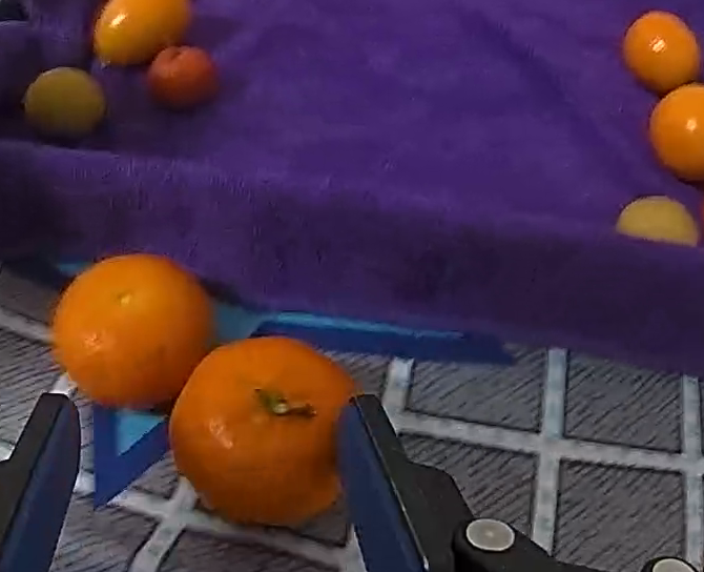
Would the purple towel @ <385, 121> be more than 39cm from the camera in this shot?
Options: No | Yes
No
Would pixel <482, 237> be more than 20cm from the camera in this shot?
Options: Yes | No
No
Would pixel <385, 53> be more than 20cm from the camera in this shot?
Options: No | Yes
Yes
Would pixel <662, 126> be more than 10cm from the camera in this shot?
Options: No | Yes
Yes
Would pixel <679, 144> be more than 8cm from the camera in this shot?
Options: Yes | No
Yes
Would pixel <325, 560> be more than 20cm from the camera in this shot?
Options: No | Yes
No
